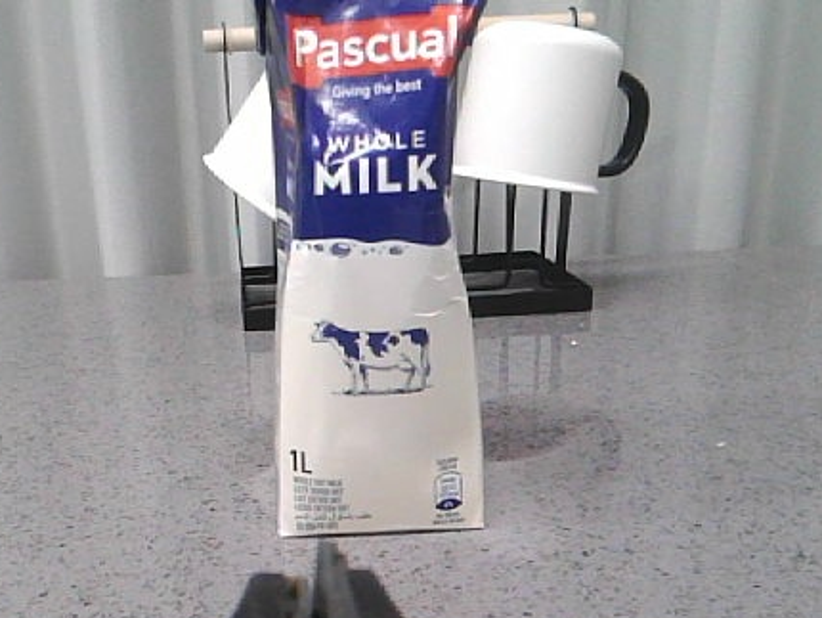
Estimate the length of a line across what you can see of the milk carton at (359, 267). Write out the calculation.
True size ≈ 5.6 cm
Edge pixels: (281, 267), (456, 267)
Apparent size = 456 − 281 = 175 px
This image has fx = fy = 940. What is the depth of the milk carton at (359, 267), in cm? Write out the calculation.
Distance = focal length × true size / apparent size = 940 × 5.6 / 175 = 30.1 cm
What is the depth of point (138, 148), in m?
0.746
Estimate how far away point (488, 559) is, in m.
0.321
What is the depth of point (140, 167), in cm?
75.2
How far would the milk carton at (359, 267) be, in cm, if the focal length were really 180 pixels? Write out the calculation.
Distance = focal length × true size / apparent size = 180 × 5.6 / 175 = 5.8 cm
